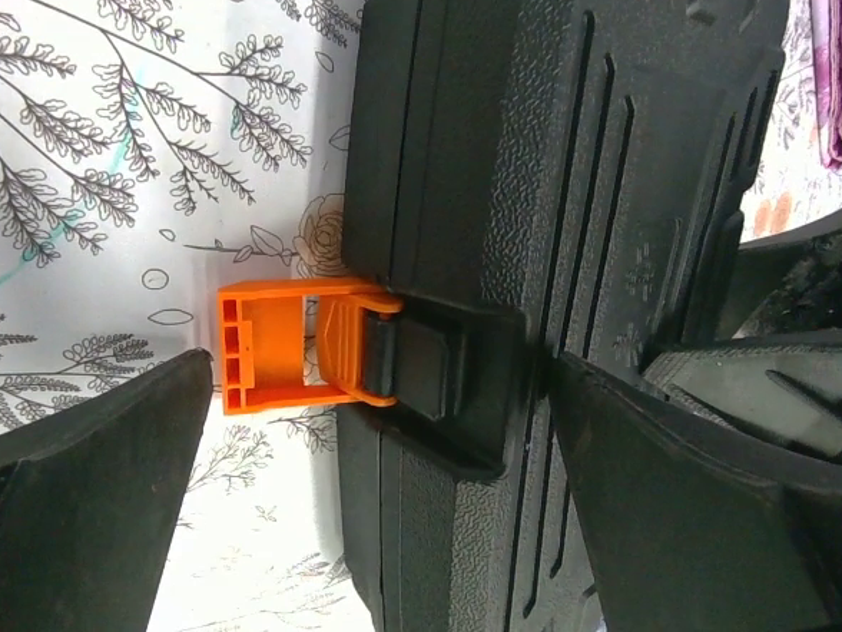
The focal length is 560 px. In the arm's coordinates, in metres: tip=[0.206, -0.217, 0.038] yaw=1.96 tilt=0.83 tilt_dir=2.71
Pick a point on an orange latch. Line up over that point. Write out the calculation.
Orange latch: at (262, 313)
Where the gripper would land: (363, 356)
Error right in the picture ≈ -0.021 m
Error up in the picture ≈ 0.012 m
Picture right, in the arm's axes = (cos(yaw), sin(yaw)) = (cos(1.96), sin(1.96)) = (-0.379, 0.925)
Picture up, in the arm's axes = (-sin(yaw), cos(yaw)) = (-0.925, -0.379)
Move = error right × picture right + error up × picture up = -0.021 × (-0.379, 0.925) + 0.012 × (-0.925, -0.379) = (-0.003, -0.024) m
New position = tip + move = (0.206, -0.217) + (-0.003, -0.024) = (0.203, -0.241) m
Length of the move = √((-0.003)² + (-0.024)²) = 0.024 m
Lined up before the move (within 0.02 m)? 0.024 ≥ 0.02, so no
